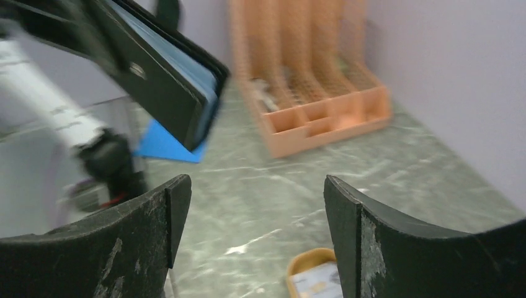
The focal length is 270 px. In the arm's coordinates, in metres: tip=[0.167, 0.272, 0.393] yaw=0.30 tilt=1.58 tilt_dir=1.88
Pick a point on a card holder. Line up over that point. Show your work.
Card holder: pixel (164, 74)
Where the gripper would land: below the image
Offset right in the image ≈ -0.059 m
Offset up in the image ≈ 0.056 m
Image right, in the arm's axes = (cos(yaw), sin(yaw)) = (cos(0.30), sin(0.30)) = (0.955, 0.296)
Image up, in the arm's axes = (-sin(yaw), cos(yaw)) = (-0.296, 0.955)
Move = offset right * image right + offset up * image up = -0.059 * (0.955, 0.296) + 0.056 * (-0.296, 0.955) = (-0.073, 0.036) m
Goal = tip + move = (0.167, 0.272) + (-0.073, 0.036) = (0.094, 0.308) m
Distance to move = sqrt((-0.073)^2 + 0.036^2) = 0.081 m
Lined up to begin with (within 0.02 m)? 0.081 >= 0.02, so no
